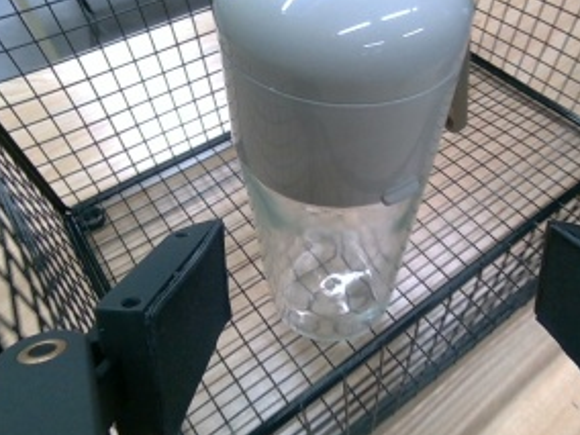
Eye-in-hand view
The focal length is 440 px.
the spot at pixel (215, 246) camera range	0.091 m
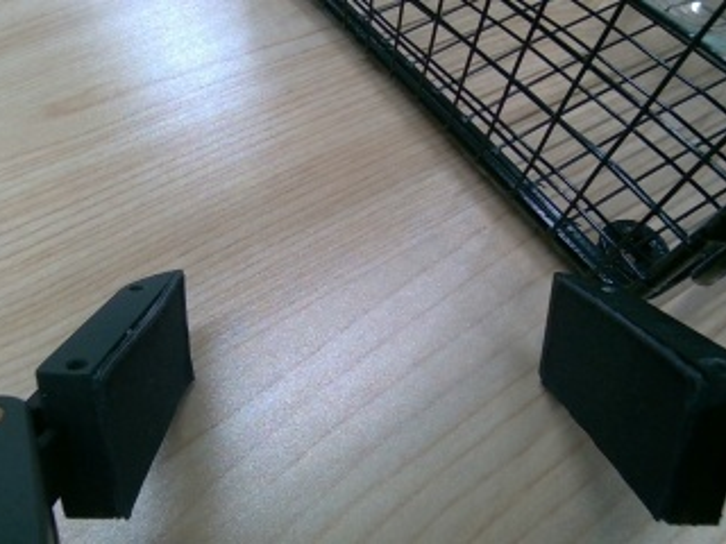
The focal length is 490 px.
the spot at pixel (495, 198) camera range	0.129 m
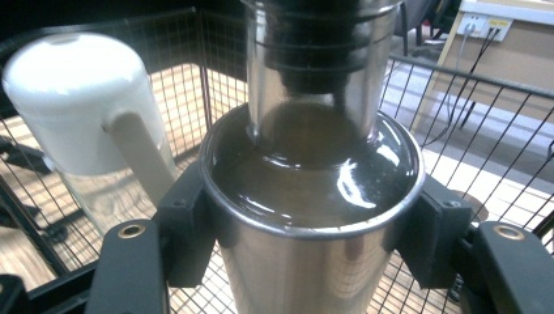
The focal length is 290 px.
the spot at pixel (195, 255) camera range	0.070 m
